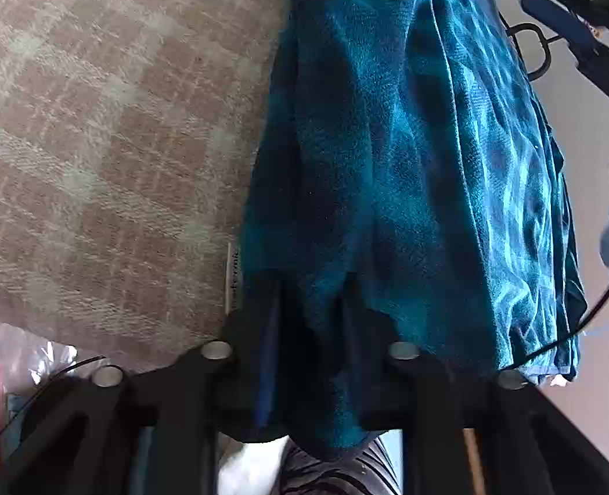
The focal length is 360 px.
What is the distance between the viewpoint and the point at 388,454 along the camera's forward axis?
1.377 feet

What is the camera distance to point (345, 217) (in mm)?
118

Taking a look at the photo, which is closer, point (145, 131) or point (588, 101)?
point (145, 131)

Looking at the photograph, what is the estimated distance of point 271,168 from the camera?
5.25 inches

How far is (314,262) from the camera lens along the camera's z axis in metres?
0.115

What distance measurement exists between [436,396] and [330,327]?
0.154 ft

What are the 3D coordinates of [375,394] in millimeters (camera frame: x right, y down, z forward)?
(15, 32, 71)

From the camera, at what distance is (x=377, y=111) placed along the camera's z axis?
139 mm

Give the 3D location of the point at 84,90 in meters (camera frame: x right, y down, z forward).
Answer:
(-0.083, -0.055, 0.105)

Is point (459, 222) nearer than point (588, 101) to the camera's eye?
Yes

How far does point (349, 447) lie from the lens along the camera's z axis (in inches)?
4.18

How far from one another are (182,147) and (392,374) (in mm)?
108

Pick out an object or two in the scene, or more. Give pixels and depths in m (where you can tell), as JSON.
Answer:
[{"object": "pink-and-white checked cover", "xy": [33, 57], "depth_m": 0.091}, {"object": "large blue-and-teal plaid fleece garment", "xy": [399, 103]}]

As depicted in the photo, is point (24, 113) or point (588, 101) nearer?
point (24, 113)

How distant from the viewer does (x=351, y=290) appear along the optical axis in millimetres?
105

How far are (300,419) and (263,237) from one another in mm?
65

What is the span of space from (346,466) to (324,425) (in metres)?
0.341

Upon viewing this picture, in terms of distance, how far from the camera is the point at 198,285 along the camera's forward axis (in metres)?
0.128
